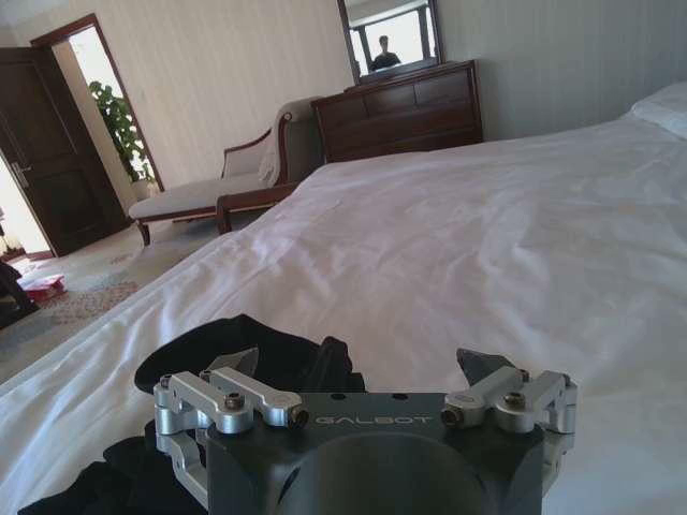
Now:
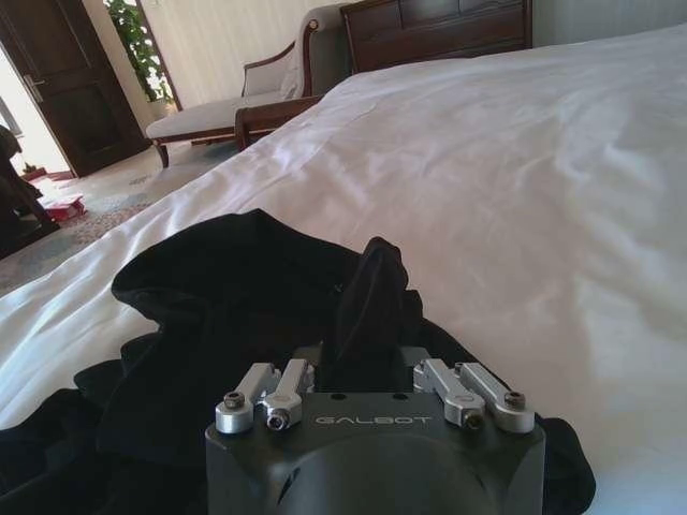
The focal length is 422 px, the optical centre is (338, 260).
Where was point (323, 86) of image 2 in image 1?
[297, 170]
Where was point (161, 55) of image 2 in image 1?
[145, 140]
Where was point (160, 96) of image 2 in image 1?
[142, 176]
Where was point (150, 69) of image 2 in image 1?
[134, 152]
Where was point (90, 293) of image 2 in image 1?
[99, 380]
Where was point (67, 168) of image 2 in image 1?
[47, 248]
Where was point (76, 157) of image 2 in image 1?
[57, 237]
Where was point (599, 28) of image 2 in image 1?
[538, 115]
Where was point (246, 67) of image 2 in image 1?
[226, 151]
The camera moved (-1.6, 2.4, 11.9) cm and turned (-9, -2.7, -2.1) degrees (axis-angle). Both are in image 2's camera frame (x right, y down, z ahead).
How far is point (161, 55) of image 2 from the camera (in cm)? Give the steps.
Match in image 1: (145, 140)
Lens distortion: small
Without the rotation = (145, 140) rotated by (9, 2.7, 2.1) degrees = (164, 61)
Disparity in y = 61 - 55 = 6 px, too small to triangulate
Depth by eye ≈ 402.0 cm
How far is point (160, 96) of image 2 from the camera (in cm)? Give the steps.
Match in image 1: (142, 176)
Lens distortion: small
Without the rotation = (142, 176) rotated by (9, 2.7, 2.1) degrees = (162, 100)
Disparity in y = 100 - 96 = 4 px, too small to triangulate
Depth by eye ≈ 492.5 cm
